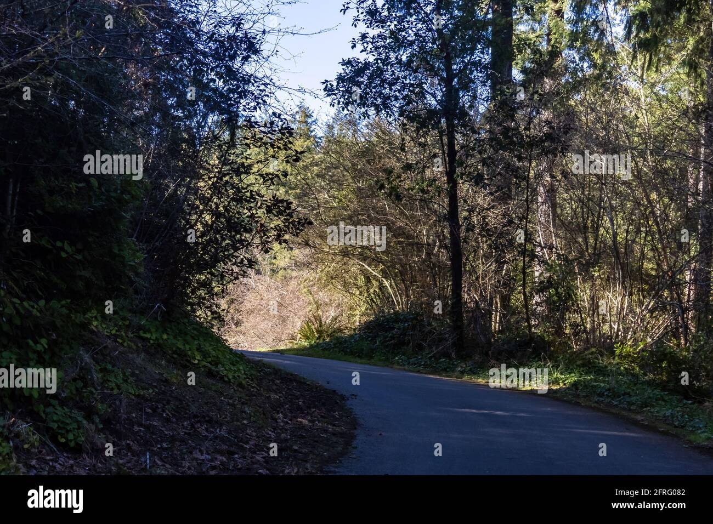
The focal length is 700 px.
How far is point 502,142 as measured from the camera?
57.7 feet

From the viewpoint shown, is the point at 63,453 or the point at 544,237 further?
the point at 544,237

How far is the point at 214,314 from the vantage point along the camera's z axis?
1377 cm

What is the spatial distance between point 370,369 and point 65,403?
472 inches

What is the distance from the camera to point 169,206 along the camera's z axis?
1256 centimetres

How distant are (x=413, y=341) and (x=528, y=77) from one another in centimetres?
863

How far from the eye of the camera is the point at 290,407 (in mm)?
11711

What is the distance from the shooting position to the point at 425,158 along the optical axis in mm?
20297

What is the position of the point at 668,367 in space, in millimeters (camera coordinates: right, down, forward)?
(6446, 2179, 14406)

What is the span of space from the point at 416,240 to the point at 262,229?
10973mm

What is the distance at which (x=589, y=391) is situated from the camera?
1435 centimetres

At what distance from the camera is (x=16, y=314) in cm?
671

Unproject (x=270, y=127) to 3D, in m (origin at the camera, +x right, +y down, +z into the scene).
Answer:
(-1.47, -2.30, 11.94)

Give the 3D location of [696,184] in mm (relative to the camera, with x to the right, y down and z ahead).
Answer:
(7564, -1713, 15516)

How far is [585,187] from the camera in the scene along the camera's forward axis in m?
17.7

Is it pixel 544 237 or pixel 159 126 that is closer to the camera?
pixel 159 126

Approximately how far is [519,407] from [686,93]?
452 inches

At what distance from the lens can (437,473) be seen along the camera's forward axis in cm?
772

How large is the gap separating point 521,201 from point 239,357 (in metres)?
9.58

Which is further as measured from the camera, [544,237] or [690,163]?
[544,237]

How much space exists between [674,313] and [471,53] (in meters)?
8.37
